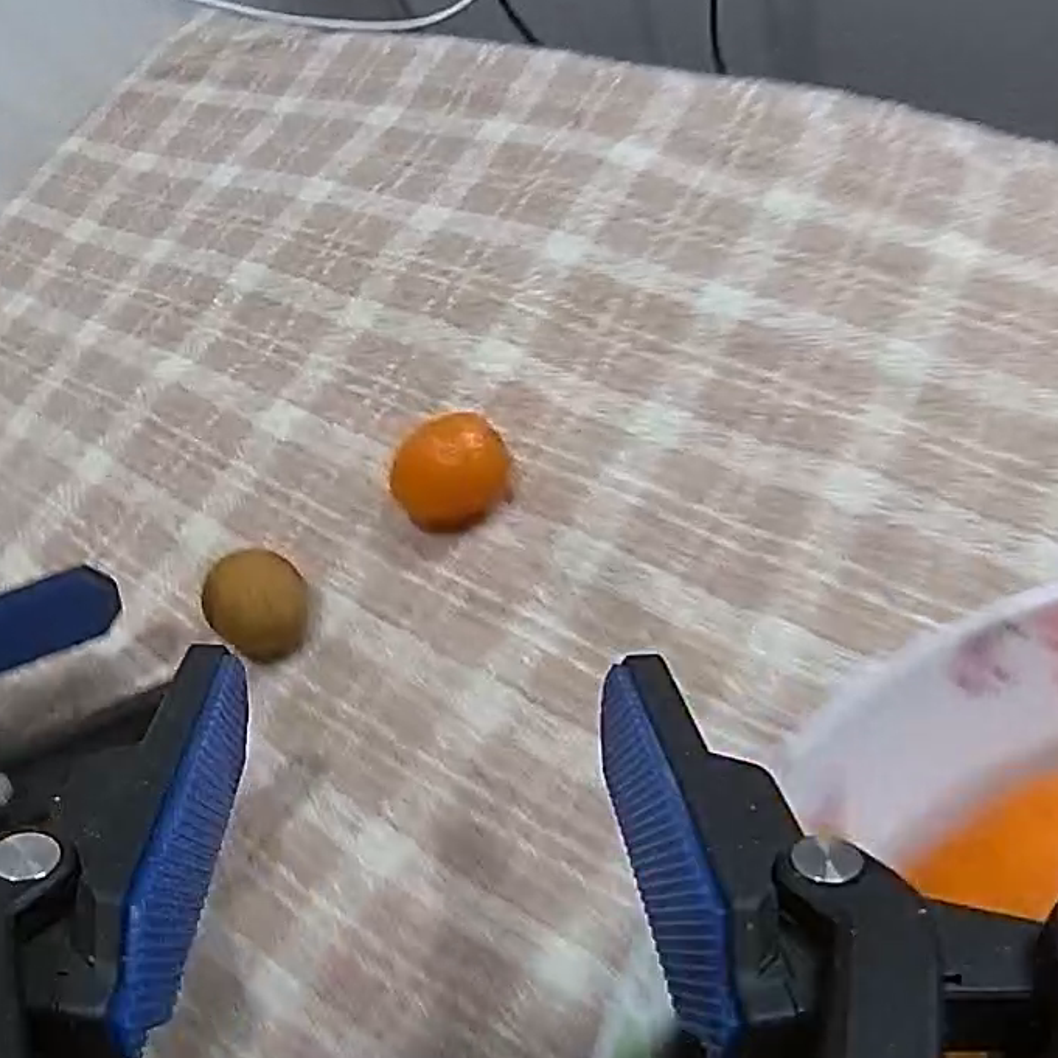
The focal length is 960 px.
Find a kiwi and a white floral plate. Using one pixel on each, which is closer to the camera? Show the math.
Kiwi: at (255, 603), depth ≈ 21.3 cm
White floral plate: at (1001, 681), depth ≈ 13.2 cm
Compare the depths: 13.2 < 21.3
Closer: white floral plate
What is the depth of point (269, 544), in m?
0.240
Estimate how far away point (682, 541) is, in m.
0.199
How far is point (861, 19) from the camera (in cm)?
37.5
